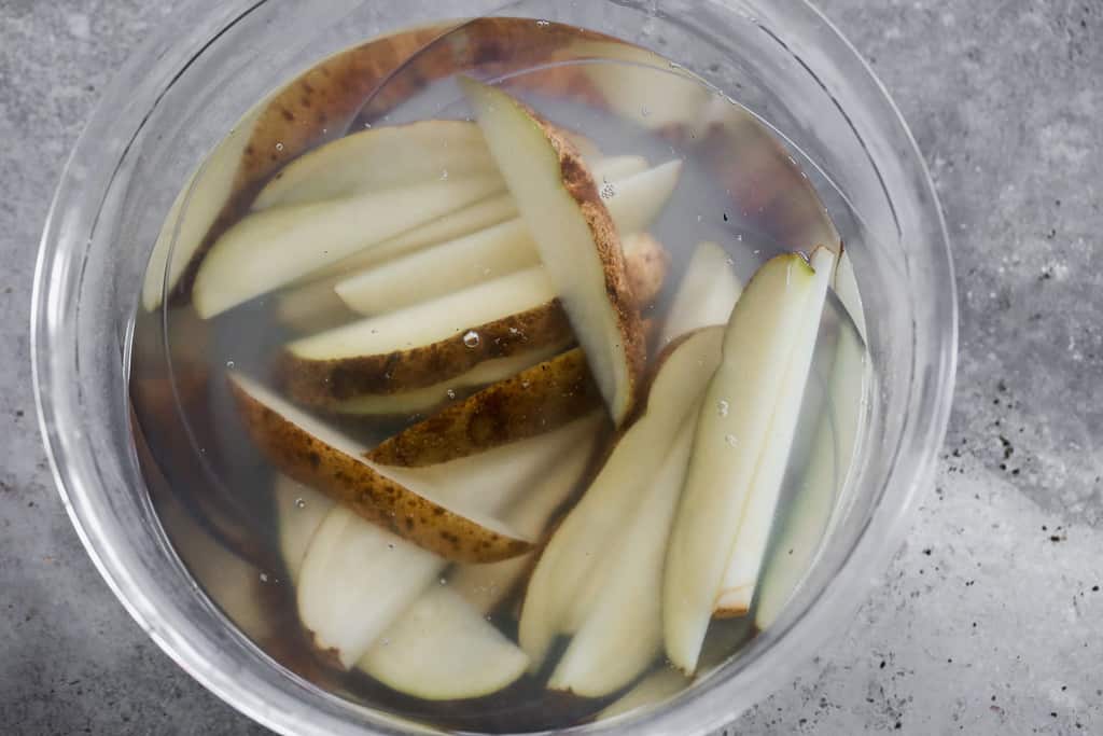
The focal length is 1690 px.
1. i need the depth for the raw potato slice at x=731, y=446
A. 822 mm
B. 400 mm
B.
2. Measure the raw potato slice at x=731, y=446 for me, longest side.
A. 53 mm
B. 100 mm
B.
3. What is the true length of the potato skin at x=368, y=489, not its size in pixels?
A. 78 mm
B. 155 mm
A.
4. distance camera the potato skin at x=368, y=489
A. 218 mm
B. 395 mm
B.
